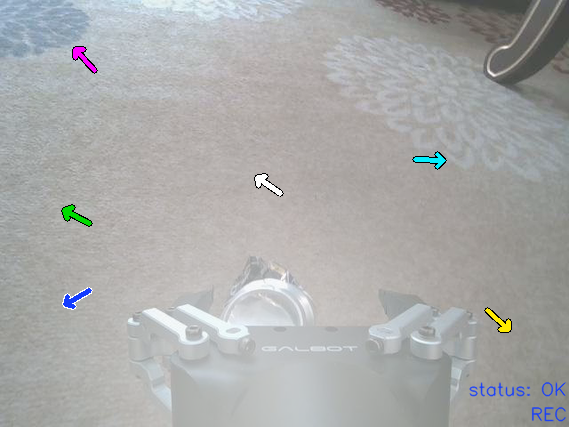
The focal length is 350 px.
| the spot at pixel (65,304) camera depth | 22.9 cm. |
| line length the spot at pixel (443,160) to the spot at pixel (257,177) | 24.6 cm. |
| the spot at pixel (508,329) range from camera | 28.0 cm. |
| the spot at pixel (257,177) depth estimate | 35.2 cm. |
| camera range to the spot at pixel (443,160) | 43.6 cm. |
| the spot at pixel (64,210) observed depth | 28.1 cm. |
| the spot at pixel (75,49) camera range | 46.1 cm. |
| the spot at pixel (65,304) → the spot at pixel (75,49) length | 39.0 cm. |
